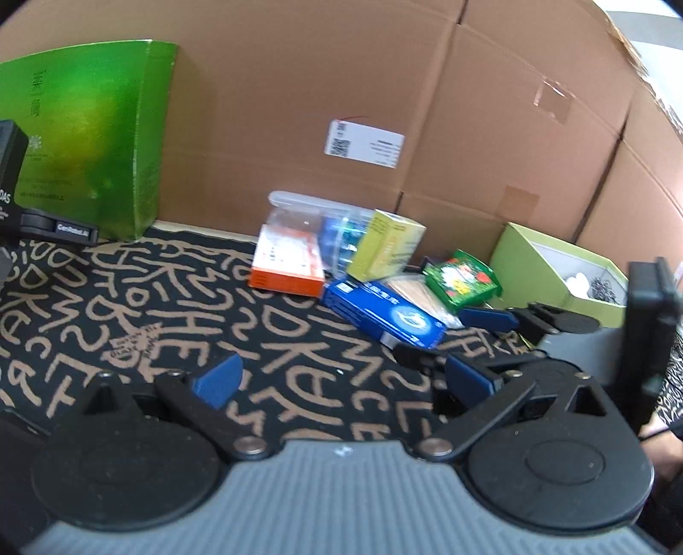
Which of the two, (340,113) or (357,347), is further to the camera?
(340,113)

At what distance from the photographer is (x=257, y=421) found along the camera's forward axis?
17.8 centimetres

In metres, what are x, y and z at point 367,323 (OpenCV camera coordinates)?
(0.021, 0.040, 0.272)

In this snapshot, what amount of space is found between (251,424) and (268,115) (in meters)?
0.284

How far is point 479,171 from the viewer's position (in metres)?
0.354

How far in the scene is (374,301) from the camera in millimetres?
289

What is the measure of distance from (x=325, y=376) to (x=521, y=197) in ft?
1.161

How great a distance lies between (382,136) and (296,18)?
16.0 cm

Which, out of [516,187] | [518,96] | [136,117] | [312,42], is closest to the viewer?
[136,117]

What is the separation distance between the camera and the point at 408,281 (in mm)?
360

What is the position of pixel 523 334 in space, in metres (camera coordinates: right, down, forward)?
(0.145, 0.046, 0.224)

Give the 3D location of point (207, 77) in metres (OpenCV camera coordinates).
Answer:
(-0.139, -0.205, 0.258)

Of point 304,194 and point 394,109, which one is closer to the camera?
point 394,109

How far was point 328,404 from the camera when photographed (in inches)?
8.05

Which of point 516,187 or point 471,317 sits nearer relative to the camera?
point 471,317

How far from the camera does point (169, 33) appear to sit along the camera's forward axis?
0.219 meters

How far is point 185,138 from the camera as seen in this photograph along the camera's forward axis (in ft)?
0.959

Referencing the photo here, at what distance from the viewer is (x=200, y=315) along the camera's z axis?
0.237 m

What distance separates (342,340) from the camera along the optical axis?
26.1 cm

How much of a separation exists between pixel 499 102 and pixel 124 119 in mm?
395

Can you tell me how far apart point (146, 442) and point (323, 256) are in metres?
0.284

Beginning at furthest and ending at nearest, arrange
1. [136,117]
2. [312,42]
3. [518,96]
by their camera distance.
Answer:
1. [518,96]
2. [312,42]
3. [136,117]

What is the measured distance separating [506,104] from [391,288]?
26.2cm
